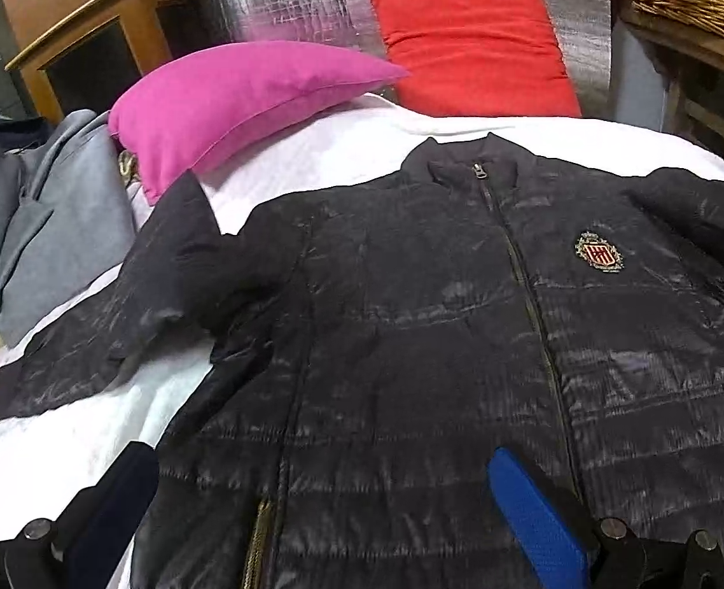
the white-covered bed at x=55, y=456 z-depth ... 24.3 cm.
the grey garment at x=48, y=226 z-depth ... 44.3 cm.
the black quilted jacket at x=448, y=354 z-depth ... 24.6 cm.
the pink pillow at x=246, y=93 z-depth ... 42.3 cm.
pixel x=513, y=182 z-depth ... 39.8 cm.
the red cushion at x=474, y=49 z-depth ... 67.3 cm.
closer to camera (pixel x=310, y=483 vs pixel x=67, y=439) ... Pixel x=310, y=483.
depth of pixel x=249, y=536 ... 17.3 cm.
